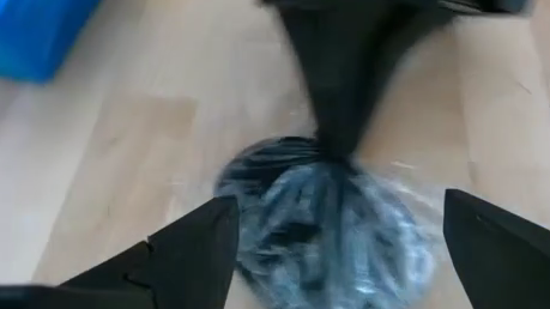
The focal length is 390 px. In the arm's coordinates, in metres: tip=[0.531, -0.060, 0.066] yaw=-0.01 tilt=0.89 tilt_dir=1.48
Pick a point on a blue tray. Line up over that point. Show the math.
Blue tray: at (10, 42)
Going straight down, the gripper lands at: (313, 259)
Gap right in the picture ~ -0.136 m
Gap up in the picture ~ 0.082 m
Picture right, in the arm's axes = (cos(yaw), sin(yaw)) = (cos(-0.01), sin(-0.01)) = (1.000, -0.010)
Picture up, in the arm's axes = (-sin(yaw), cos(yaw)) = (0.010, 1.000)
Move = gap right * picture right + gap up * picture up = -0.136 * (1.000, -0.010) + 0.082 * (0.010, 1.000) = (-0.135, 0.083) m
New position = tip + move = (0.531, -0.060) + (-0.135, 0.083) = (0.396, 0.023) m
Length of the move = sqrt((-0.135)**2 + 0.083**2) = 0.158 m
Lined up already (within 0.02 m)? 0.158 >= 0.02, so no
